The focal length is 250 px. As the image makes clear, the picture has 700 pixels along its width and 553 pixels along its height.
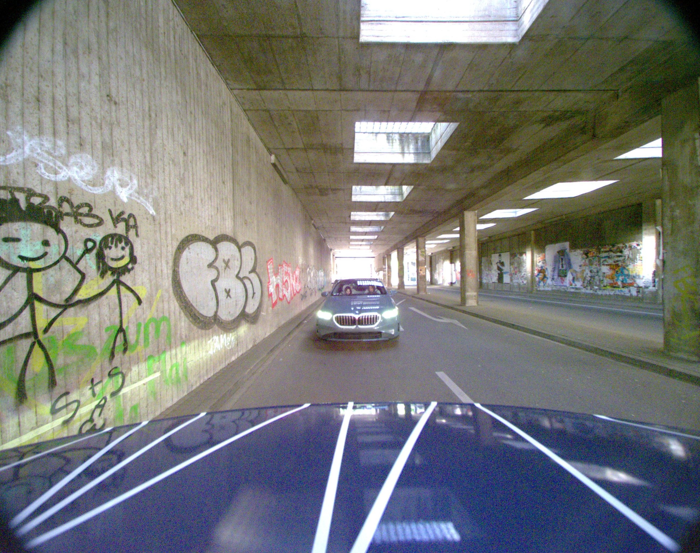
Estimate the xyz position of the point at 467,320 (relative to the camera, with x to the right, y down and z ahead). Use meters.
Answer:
(4.03, 1.43, 8.55)

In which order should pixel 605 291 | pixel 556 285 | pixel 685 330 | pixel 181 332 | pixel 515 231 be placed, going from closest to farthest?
1. pixel 181 332
2. pixel 685 330
3. pixel 605 291
4. pixel 556 285
5. pixel 515 231

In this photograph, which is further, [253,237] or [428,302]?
[428,302]

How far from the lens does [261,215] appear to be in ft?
19.7

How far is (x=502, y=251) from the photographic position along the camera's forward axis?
21.5m

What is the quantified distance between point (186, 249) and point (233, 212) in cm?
158

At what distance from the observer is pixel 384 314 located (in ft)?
17.1

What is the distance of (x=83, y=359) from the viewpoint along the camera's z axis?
1.97 metres

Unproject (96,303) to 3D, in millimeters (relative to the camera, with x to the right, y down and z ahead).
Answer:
(-2147, 204, 2072)

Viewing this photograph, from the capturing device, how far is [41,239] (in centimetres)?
170

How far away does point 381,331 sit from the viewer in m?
4.97

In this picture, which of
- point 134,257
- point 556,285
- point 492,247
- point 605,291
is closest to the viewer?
point 134,257

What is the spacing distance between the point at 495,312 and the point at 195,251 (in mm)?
10116

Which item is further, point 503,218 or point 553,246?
point 553,246

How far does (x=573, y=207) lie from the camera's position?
41.4 feet

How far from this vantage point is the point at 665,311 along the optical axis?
385cm

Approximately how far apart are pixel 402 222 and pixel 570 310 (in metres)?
9.05

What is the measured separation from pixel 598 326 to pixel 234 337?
9.79 metres

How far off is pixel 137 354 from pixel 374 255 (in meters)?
40.2

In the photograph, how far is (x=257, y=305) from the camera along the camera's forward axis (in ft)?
18.6

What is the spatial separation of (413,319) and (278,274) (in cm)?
508

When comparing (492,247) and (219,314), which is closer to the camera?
(219,314)

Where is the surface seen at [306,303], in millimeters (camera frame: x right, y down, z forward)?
(-2215, 1216, 12209)
